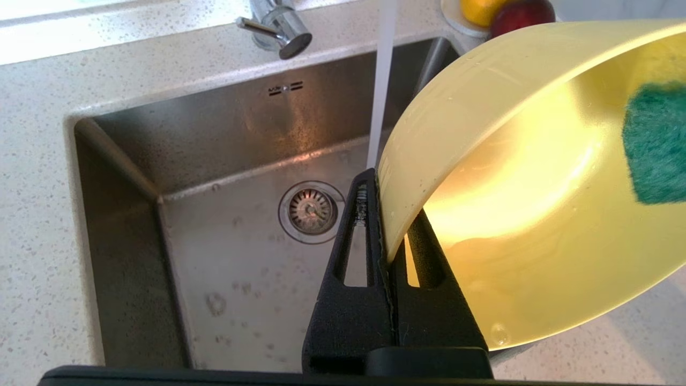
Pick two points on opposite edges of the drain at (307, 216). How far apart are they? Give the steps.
Real size ~ 10.9 cm
Edge pixels: (300, 241), (318, 181)
Size in pixels = sqrt((318 - 300)**2 + (241 - 181)**2) = 63 px
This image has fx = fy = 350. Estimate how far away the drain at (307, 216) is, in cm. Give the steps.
Depth = focal length * real size / size in pixels = 350 * 10.9 / 63 = 60.6 cm
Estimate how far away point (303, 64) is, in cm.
44.9
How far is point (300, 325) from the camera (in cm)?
52.5
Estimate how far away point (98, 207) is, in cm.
37.6
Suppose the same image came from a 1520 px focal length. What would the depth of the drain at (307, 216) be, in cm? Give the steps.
Depth = focal length * real size / size in pixels = 1520 * 10.9 / 63 = 263.0 cm
